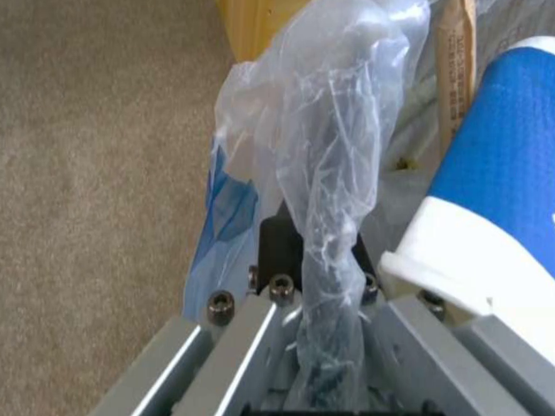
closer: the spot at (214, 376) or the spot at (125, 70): spot at (214, 376)
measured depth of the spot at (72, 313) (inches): 13.1
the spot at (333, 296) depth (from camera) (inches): 3.7
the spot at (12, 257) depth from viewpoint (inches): 13.4
